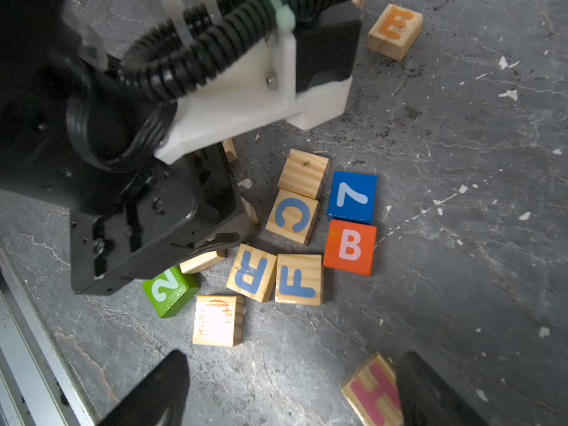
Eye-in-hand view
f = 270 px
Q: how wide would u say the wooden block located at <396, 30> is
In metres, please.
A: 0.032 meters
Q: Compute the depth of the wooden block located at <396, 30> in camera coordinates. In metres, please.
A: 0.207 meters
